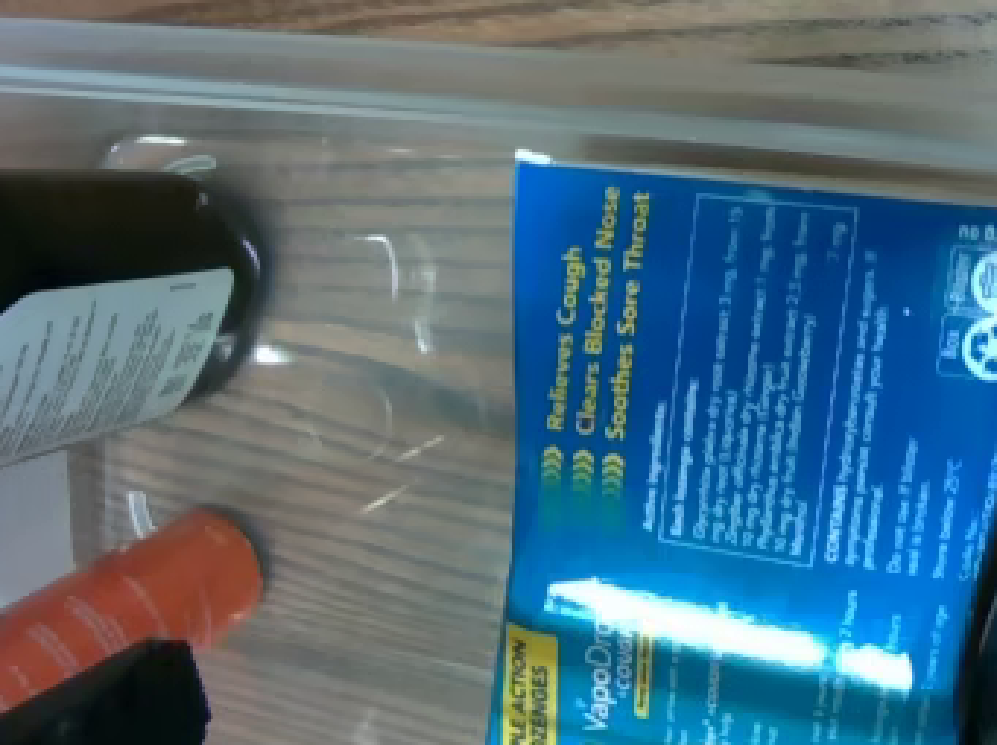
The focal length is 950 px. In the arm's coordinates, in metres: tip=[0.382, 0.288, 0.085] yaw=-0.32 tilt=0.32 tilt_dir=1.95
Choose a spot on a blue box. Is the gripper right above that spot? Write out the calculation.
Blue box: at (782, 337)
Going straight down, the gripper lands at: (712, 514)
Gap right in the image: about 0.009 m
Gap up in the image: about 0.027 m
Image right, in the arm's axes = (cos(yaw), sin(yaw)) = (cos(-0.32), sin(-0.32)) = (0.949, -0.315)
Image up, in the arm's axes = (-sin(yaw), cos(yaw)) = (0.315, 0.949)
Move = gap right * image right + gap up * image up = 0.009 * (0.949, -0.315) + 0.027 * (0.315, 0.949) = (0.017, 0.023) m
Target = tip + move = (0.382, 0.288) + (0.017, 0.023) = (0.399, 0.311) m
Distance to move = sqrt(0.017^2 + 0.023^2) = 0.029 m
Lined up (within 0.02 m)? 0.029 >= 0.02, so no
